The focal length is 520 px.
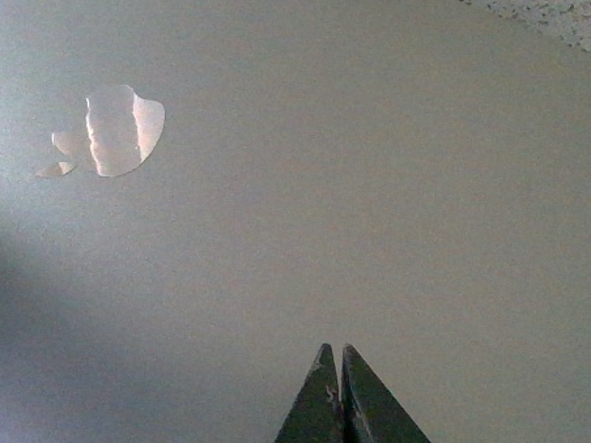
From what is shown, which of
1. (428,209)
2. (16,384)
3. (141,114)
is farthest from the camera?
(141,114)

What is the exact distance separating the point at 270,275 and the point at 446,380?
0.050 m

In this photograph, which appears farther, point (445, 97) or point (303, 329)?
point (445, 97)

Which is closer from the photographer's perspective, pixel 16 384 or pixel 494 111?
pixel 16 384

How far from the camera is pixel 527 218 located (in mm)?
141

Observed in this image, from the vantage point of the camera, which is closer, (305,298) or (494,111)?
(305,298)

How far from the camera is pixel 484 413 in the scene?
0.385ft

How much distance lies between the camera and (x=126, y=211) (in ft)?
0.475

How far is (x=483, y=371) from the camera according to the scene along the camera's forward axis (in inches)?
4.81

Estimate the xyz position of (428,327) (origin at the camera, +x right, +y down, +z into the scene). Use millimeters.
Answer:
(33, 26, 128)

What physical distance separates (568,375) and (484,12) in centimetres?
12.2

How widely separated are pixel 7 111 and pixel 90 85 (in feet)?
0.091

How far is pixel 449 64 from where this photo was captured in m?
0.169

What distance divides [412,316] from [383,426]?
5.8cm

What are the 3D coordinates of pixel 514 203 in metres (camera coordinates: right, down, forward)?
(0.060, -0.005, 0.143)

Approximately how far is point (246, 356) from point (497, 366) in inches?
2.34

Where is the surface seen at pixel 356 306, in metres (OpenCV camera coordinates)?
(0.015, 0.022, 0.131)

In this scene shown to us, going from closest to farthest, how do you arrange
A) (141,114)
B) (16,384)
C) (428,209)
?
(16,384), (428,209), (141,114)

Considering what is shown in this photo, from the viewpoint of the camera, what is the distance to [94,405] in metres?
0.115

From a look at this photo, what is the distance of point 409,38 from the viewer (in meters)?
0.176

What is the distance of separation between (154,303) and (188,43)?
0.313ft

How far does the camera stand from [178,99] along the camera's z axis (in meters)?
0.167

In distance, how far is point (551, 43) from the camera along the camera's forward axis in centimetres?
16.9
